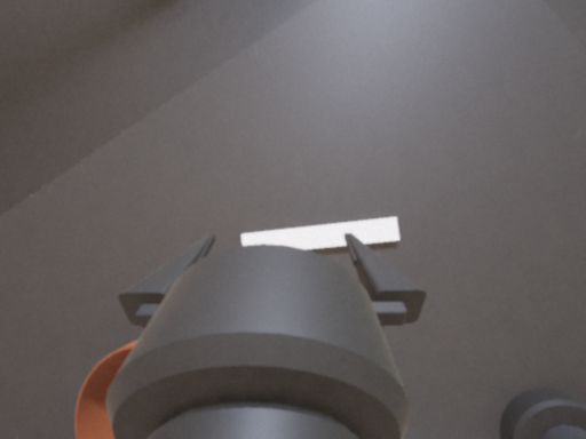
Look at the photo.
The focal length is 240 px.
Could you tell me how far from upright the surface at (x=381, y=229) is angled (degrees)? 90°
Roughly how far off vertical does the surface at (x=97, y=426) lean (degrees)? 2°
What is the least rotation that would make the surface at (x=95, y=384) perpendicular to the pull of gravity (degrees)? 88°
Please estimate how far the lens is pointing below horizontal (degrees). 80°
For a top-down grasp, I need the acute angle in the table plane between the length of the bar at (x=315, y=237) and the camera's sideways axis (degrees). 6°
